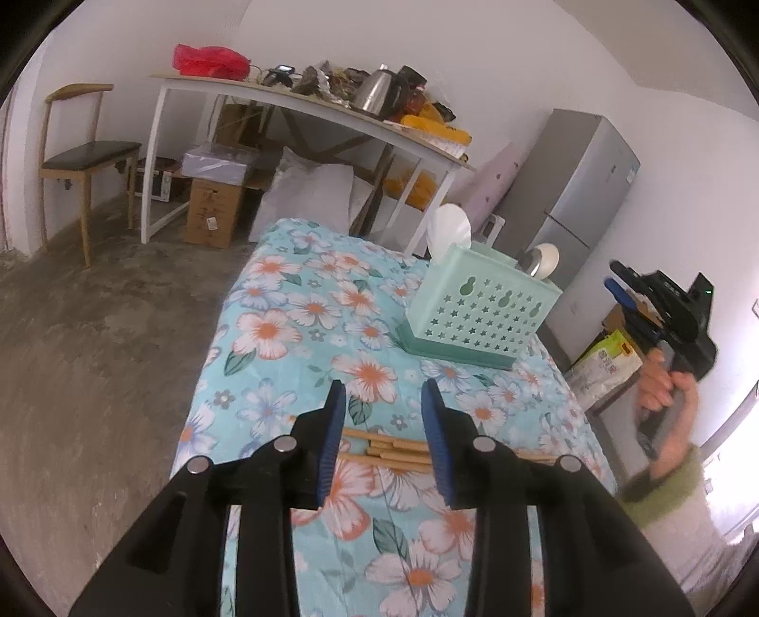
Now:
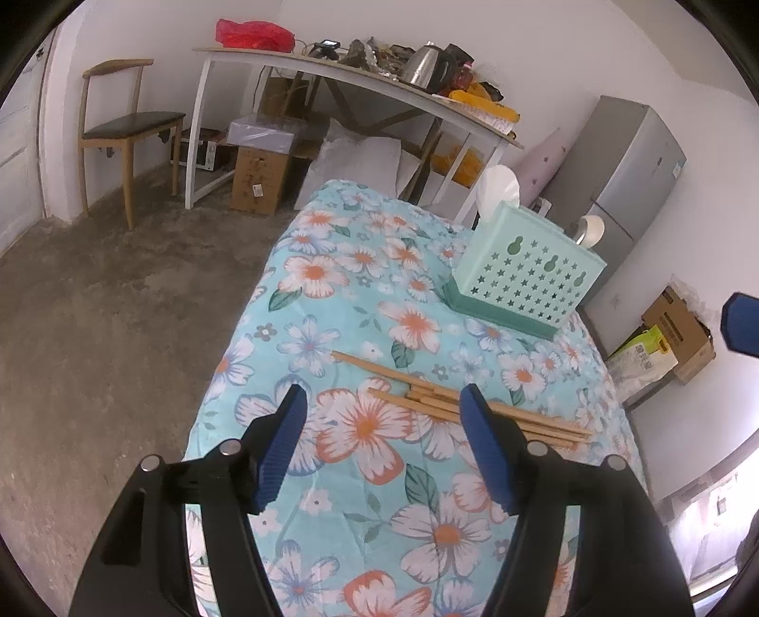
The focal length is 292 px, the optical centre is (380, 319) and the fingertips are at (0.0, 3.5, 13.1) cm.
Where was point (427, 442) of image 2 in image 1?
[391, 495]
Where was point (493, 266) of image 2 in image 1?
[446, 308]
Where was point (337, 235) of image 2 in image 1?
[289, 284]
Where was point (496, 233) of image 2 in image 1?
[448, 275]
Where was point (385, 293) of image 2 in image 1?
[338, 346]
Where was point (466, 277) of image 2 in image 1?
[419, 320]
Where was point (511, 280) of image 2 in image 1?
[465, 319]
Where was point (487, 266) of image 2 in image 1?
[440, 308]
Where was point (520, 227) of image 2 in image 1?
[472, 268]
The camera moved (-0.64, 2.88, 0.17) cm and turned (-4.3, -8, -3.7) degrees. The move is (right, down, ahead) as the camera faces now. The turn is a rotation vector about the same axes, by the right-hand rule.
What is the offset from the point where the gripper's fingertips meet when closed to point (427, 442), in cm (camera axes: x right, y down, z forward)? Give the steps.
Match in image 1: (391, 495)
Lens distortion: too large to triangulate
Depth ≈ 19.0 cm
Right of the camera ≈ 3.3 cm
Down from the camera ≈ 8.6 cm
Offset = (right, down, depth) − fingertips = (3.3, 8.6, 19.0) − (0.0, 3.5, 13.1) = (3.3, 5.1, 5.9) cm
Would the fingertips close on that exact spot? no
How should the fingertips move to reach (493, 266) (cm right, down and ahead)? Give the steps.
Match in image 1: (446, 308)
Lens distortion: too large to triangulate
Depth ≈ 30.4 cm
Right of the camera ≈ 12.6 cm
Down from the camera ≈ -5.9 cm
Offset = (right, down, depth) − fingertips = (12.6, -5.9, 30.4) − (0.0, 3.5, 13.1) = (12.6, -9.4, 17.3) cm
Would the fingertips close on that exact spot? no
